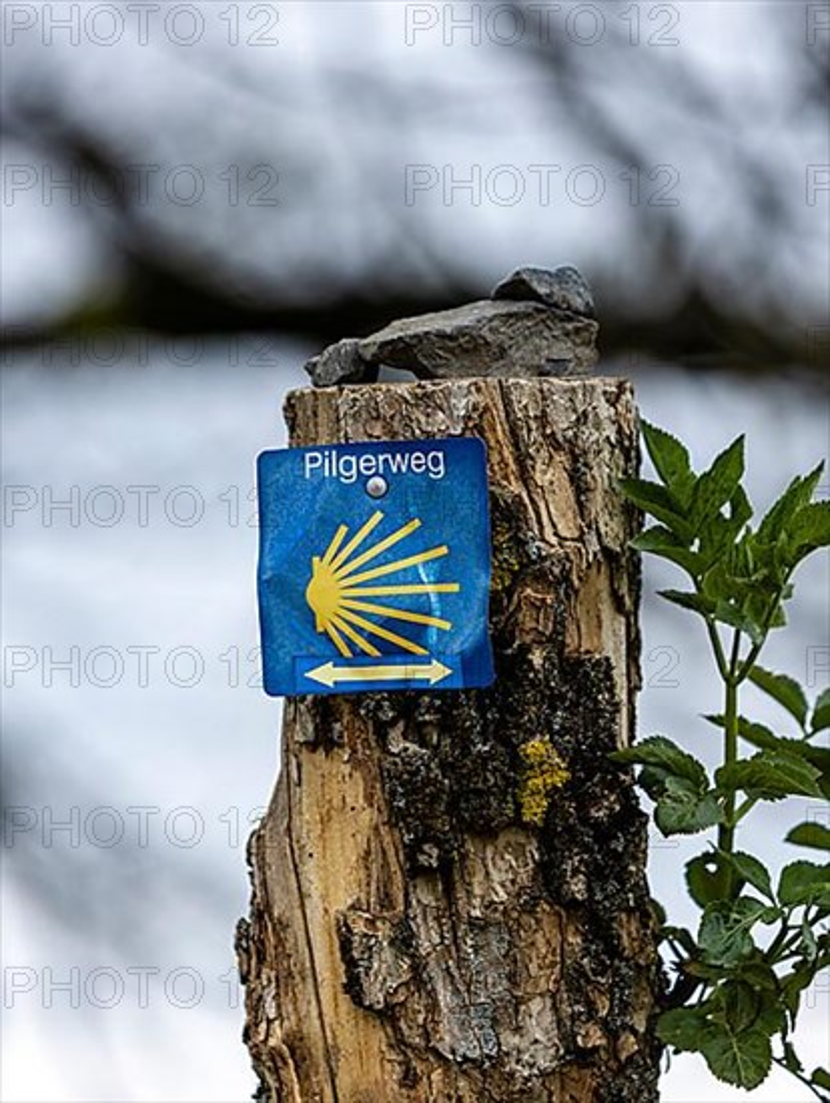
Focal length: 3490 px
The green leaf at <770, 777> and the plant stem at <730, 761> sit about 0.03 metres from each other.
The z-distance from the camera to the flat gray stone at <486, 341> is 1.53 metres.
Judging by eye, the green leaf at <770, 777> is 1.48 metres from the camera.
From the flat gray stone at <486, 341> to the blue sign at <373, 566> it is 0.12 metres.
Along the camera's viewing axis, the plant stem at <730, 761> is 1.51 metres out.
Between the spot at <347, 853> and the spot at <688, 532>, the distance is 0.20 metres.
The distance between the lens and the blue sign at <373, 566> is 1.50 metres.
The Euclidean distance from the spot at <373, 680> to the spot at <283, 544> measures 0.07 metres.
